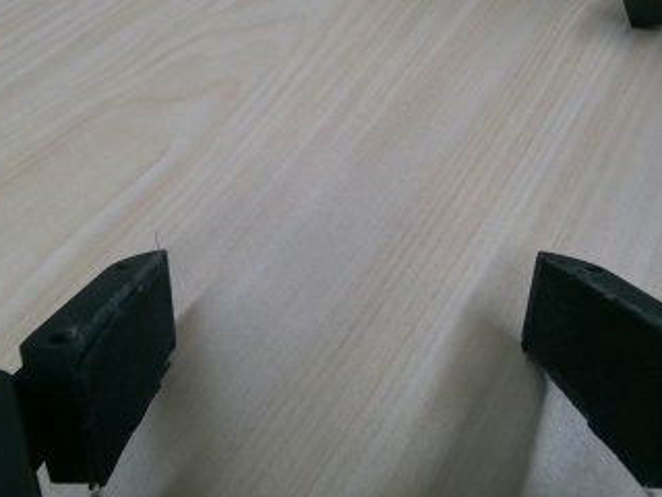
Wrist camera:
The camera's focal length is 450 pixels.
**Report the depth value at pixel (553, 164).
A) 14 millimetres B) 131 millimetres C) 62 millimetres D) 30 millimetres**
B

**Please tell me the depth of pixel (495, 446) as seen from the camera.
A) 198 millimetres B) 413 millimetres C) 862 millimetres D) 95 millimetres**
D

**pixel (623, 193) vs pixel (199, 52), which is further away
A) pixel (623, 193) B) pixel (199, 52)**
B

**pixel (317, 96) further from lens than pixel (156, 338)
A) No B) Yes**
B

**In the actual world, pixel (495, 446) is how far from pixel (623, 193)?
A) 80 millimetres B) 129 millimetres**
A

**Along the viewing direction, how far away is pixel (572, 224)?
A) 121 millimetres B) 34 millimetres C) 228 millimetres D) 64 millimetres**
A

